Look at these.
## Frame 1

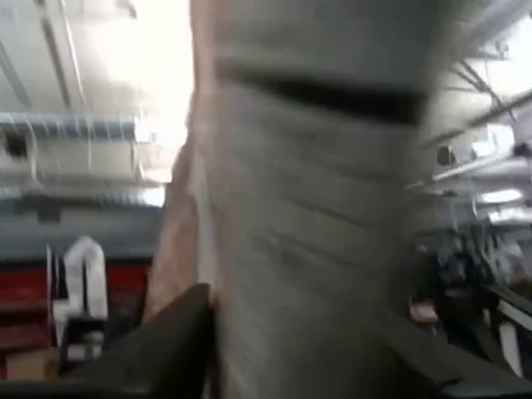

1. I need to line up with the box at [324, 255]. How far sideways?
right: 0.007 metres
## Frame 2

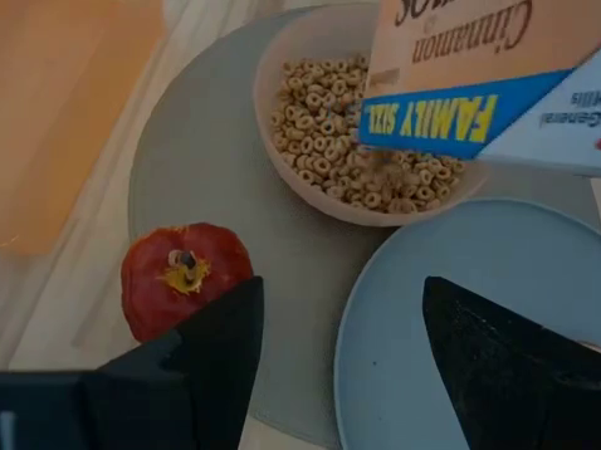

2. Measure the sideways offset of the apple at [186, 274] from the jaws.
left: 0.073 metres
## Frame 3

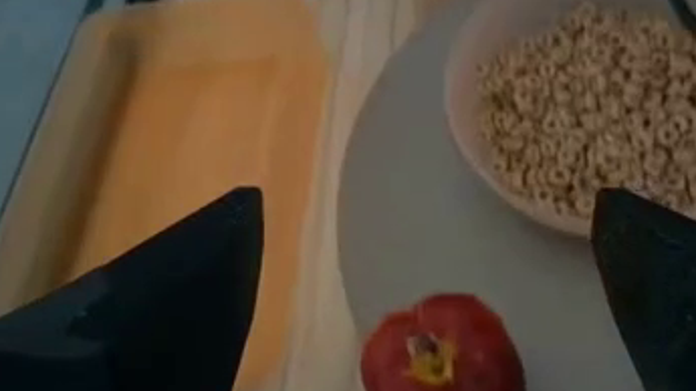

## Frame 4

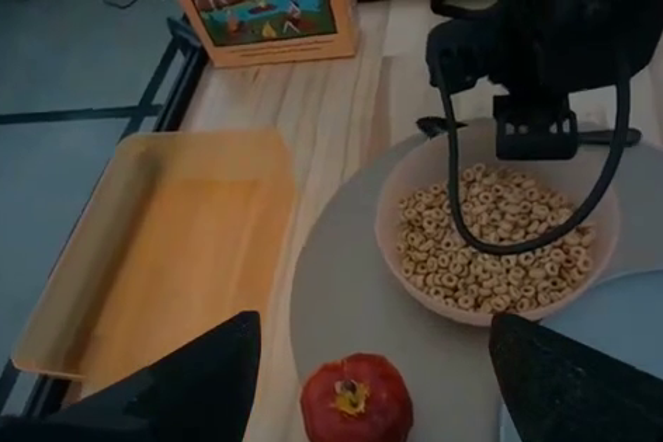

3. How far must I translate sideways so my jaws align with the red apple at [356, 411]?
left: 0.003 metres
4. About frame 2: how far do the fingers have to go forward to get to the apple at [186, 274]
roughly 0.084 metres
